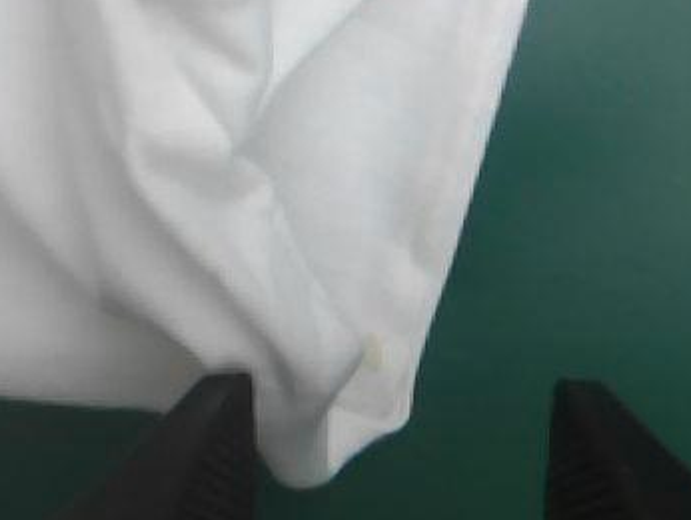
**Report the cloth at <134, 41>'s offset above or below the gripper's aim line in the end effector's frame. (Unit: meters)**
up 0.047m

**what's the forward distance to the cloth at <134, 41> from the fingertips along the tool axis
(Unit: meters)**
0.017m

